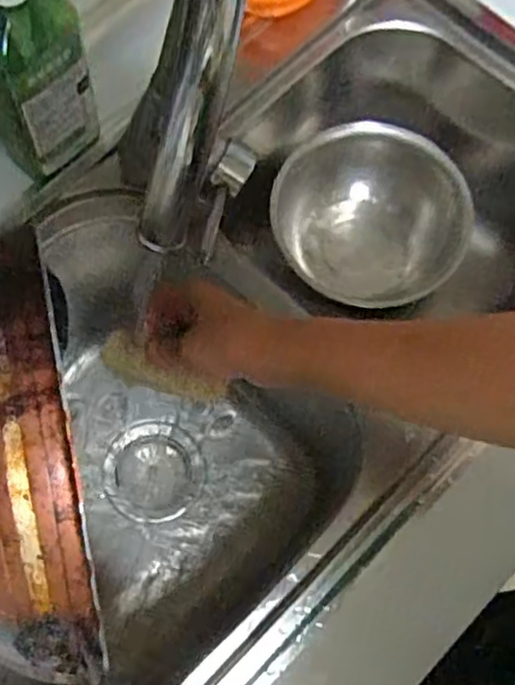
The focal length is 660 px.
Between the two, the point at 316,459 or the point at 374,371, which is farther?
the point at 316,459

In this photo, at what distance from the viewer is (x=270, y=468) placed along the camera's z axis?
703 millimetres

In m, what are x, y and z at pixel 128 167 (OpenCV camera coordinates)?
(-0.114, -0.150, 0.604)

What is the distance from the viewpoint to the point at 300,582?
0.48 meters

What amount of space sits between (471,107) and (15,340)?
2.049 feet

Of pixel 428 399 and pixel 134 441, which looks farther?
pixel 134 441

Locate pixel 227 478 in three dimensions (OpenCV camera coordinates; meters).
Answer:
(-0.033, 0.148, 0.704)

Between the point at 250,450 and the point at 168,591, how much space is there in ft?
0.56

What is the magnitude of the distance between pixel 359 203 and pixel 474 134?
0.460 feet

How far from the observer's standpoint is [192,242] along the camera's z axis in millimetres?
551

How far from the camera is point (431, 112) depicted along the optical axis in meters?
0.80

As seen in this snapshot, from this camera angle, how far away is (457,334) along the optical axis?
0.42 metres

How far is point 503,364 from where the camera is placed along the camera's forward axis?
1.290 feet

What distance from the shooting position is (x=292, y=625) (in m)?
0.47

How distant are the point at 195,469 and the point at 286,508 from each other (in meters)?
0.11

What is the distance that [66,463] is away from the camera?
0.32m

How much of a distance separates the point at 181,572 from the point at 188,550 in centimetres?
2.4

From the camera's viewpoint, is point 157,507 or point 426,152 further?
point 426,152

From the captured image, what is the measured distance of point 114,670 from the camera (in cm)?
60.2

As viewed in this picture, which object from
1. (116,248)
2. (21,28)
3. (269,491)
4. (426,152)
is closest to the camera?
(21,28)

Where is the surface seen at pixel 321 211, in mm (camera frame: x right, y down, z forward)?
(74, -151, 827)

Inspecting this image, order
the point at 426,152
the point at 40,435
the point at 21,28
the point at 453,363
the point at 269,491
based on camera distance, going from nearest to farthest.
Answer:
the point at 40,435 → the point at 453,363 → the point at 21,28 → the point at 269,491 → the point at 426,152

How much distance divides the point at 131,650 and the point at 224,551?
5.42 inches
